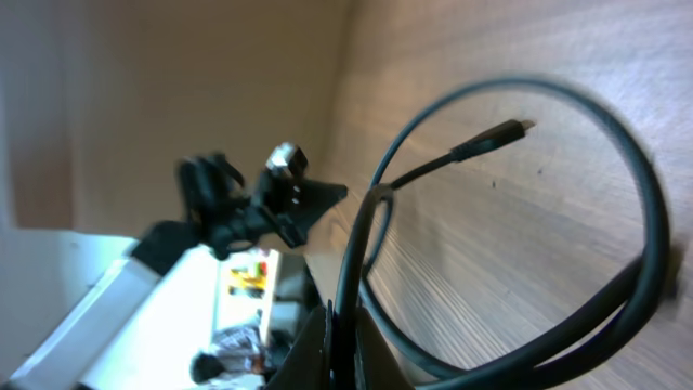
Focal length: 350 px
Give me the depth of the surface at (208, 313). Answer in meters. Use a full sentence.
The distance between the lens and the surface at (208, 313) is 2.907 m.
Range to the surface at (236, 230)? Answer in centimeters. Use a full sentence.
The surface at (236, 230) appears at a camera distance of 44.6 cm.
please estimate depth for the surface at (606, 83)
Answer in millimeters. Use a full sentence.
Relative to the camera, the surface at (606, 83) sits at a depth of 240 mm.
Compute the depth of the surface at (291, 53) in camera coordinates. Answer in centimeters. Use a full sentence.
Looking through the camera, the surface at (291, 53) is about 84.9 cm away.
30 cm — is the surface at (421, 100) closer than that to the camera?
no
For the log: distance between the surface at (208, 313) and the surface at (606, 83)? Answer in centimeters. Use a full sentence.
The surface at (208, 313) and the surface at (606, 83) are 315.5 cm apart.
